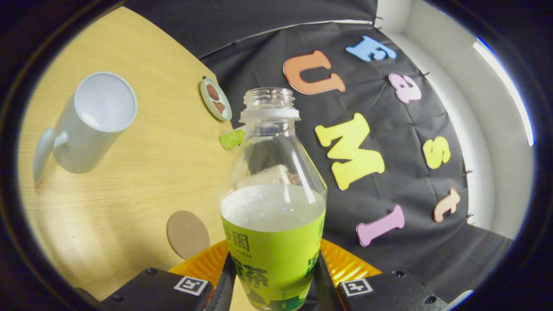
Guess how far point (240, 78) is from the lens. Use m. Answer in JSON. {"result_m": 0.804}
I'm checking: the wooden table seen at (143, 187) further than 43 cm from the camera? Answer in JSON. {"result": false}
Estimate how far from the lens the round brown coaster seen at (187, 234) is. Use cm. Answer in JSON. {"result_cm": 25.9}
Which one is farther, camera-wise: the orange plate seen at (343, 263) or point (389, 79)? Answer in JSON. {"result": "point (389, 79)"}
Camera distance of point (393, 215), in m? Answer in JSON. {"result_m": 0.675}
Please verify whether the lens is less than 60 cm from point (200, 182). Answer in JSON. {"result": true}
